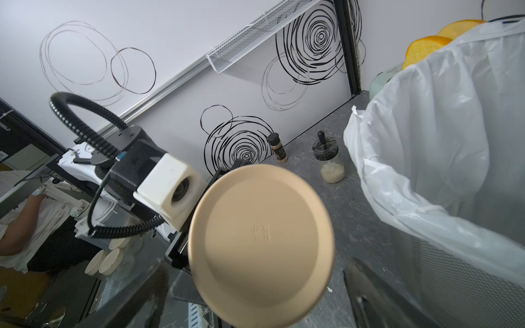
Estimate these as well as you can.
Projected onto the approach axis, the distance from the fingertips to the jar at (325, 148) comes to three hundred sixty-seven millimetres.
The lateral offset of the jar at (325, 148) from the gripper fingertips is one hundred sixty-eight millimetres right.
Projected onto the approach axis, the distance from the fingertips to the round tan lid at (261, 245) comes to seven millimetres.
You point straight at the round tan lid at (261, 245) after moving two millimetres right and seven millimetres up.
